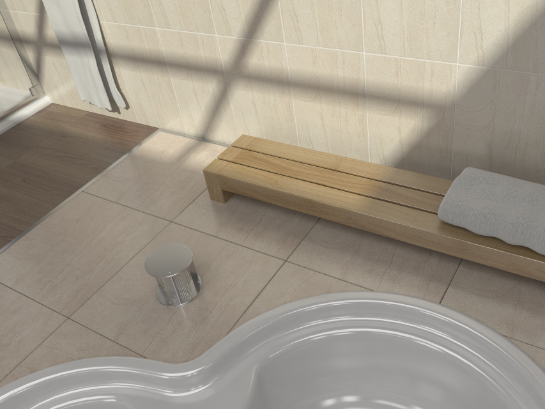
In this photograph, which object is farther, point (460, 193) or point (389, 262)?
point (389, 262)

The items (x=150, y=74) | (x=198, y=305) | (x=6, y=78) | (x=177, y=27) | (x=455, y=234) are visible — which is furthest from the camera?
(x=6, y=78)

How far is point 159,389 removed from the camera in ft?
5.19

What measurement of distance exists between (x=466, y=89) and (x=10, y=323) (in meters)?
1.59

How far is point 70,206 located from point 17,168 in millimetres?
484

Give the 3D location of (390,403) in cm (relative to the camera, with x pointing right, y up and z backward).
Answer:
(37, -62, -178)

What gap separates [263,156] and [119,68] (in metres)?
0.91

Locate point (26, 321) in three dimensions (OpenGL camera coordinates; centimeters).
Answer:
(-78, -37, -180)

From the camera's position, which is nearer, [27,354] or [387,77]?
[27,354]

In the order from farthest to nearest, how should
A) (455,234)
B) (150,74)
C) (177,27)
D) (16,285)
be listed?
(150,74)
(177,27)
(16,285)
(455,234)

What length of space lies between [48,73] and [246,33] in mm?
1355

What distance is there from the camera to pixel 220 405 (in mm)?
1521

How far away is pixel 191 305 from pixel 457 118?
1.02 m

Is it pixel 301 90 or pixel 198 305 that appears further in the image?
pixel 301 90

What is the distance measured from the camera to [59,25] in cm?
250

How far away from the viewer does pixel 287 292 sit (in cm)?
174

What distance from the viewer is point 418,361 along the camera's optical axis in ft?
5.39

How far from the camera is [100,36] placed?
2455mm

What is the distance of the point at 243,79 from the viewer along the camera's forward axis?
2177mm

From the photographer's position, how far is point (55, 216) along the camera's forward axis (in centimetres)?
222

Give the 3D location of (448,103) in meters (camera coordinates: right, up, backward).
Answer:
(0.55, 0.32, -1.76)

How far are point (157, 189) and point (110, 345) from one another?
0.76m

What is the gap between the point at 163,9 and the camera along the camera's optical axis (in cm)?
219
